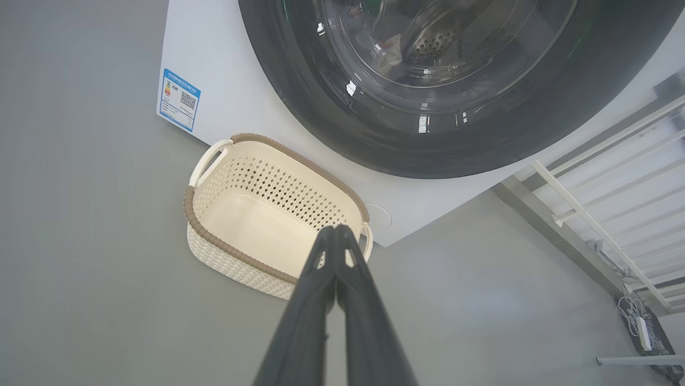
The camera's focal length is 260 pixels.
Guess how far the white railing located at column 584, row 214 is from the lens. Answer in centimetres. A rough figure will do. 152 centimetres
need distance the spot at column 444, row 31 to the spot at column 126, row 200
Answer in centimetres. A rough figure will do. 53 centimetres
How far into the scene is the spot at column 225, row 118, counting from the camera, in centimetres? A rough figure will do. 45 centimetres
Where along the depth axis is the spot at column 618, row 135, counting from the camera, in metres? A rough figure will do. 1.18 metres
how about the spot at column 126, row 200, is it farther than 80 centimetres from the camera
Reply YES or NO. NO
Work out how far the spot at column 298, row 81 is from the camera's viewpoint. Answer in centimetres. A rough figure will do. 35 centimetres
